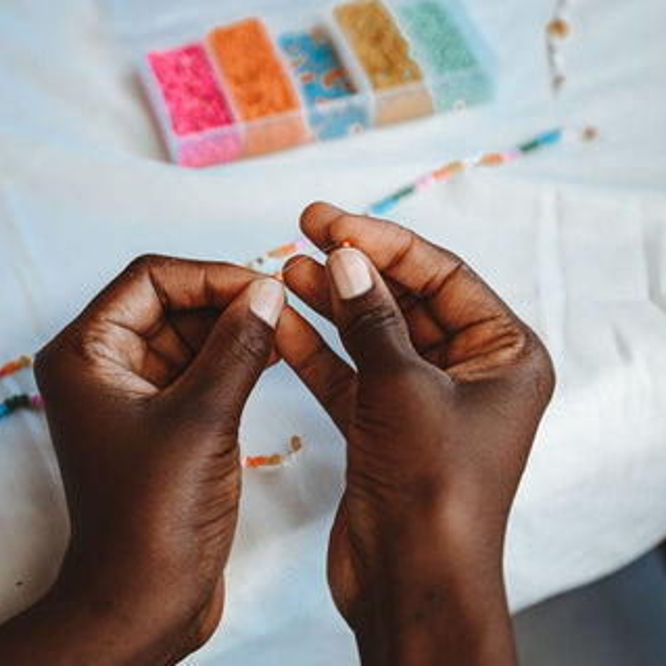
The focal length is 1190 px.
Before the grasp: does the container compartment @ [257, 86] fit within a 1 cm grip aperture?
no
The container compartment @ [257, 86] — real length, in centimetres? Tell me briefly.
In the real world, the longest dimension of the container compartment @ [257, 86] is about 6.1 cm.
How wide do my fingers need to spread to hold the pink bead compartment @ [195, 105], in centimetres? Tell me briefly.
The width across the pink bead compartment @ [195, 105] works out to 2.6 cm.
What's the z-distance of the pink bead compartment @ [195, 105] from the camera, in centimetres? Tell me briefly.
From where the picture was taken, the pink bead compartment @ [195, 105] is about 53.0 cm away.
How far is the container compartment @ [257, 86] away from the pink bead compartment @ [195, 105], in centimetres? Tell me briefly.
Straight-line distance, the container compartment @ [257, 86] to the pink bead compartment @ [195, 105]: 3.0 cm.
